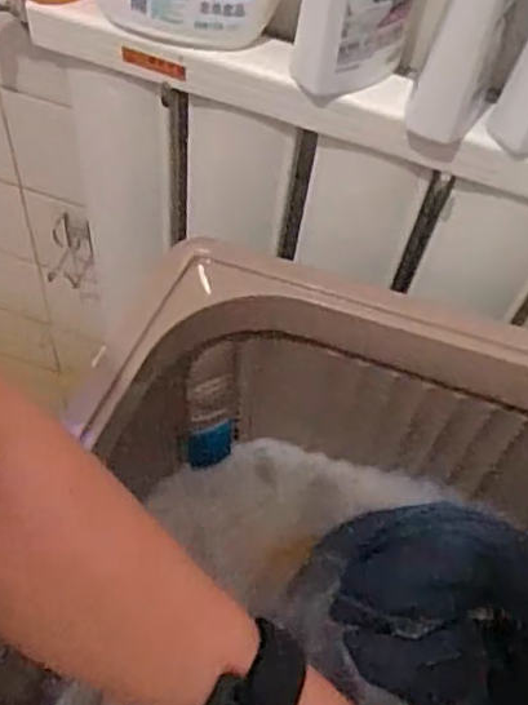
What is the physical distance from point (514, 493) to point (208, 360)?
0.35 m

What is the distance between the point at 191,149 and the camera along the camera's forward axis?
29.78 inches

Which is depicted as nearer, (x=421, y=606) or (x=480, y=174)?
(x=480, y=174)

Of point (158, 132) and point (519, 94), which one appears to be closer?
point (519, 94)

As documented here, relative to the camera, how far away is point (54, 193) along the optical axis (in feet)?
3.21

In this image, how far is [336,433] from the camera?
0.87 m

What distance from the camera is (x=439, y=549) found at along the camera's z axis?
824 mm

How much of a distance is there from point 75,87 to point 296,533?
20.41 inches

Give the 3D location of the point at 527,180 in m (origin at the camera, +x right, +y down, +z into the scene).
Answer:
(0.197, -0.130, 0.606)

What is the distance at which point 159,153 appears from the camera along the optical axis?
0.82 m

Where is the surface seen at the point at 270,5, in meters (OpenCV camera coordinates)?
(0.005, -0.263, 0.596)

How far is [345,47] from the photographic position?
0.57m

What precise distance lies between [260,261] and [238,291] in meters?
0.03

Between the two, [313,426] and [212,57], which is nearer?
[212,57]

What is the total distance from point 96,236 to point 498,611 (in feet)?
2.07

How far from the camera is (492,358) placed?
62.2cm

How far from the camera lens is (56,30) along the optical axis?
659 mm

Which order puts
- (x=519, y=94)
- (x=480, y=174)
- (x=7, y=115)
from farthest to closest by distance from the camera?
1. (x=7, y=115)
2. (x=480, y=174)
3. (x=519, y=94)

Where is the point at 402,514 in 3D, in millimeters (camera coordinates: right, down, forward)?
(143, 168, 856)

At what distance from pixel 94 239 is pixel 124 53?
40.3 cm

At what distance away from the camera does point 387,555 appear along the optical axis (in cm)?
83.4

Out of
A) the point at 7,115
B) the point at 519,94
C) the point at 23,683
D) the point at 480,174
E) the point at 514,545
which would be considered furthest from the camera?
the point at 7,115

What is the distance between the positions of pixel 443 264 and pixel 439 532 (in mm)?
285
